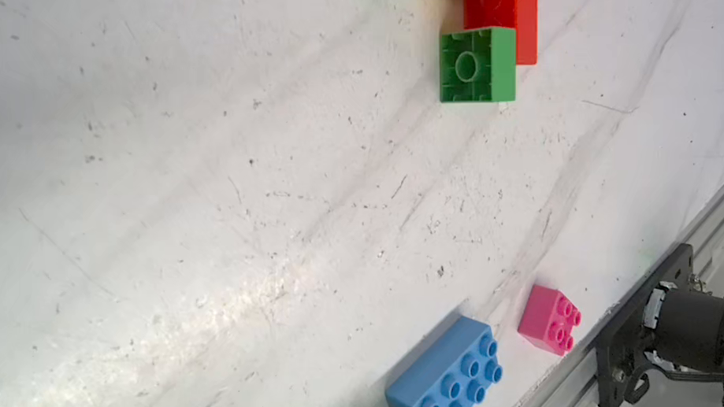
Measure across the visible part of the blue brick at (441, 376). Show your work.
True span ≈ 3.9 cm
Edges: (418, 357), (475, 404)
Span in pixels = √((475 - 418)² + (404 - 357)²) = 74 px
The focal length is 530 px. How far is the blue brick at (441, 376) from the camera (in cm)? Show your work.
Depth = focal length × true span / span in pixels = 530 × 3.9 / 74 = 27.9 cm
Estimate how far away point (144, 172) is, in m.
0.17
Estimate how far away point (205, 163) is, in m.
0.18
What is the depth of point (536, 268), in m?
0.35
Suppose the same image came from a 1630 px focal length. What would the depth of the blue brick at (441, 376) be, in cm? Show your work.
Depth = focal length × true span / span in pixels = 1630 × 3.9 / 74 = 85.9 cm
